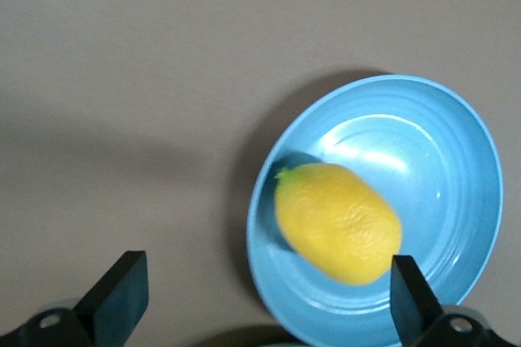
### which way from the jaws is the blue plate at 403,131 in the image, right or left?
right

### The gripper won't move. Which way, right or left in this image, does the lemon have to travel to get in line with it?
left

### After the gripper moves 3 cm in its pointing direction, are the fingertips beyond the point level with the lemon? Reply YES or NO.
NO

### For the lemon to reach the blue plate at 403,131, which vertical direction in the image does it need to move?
up

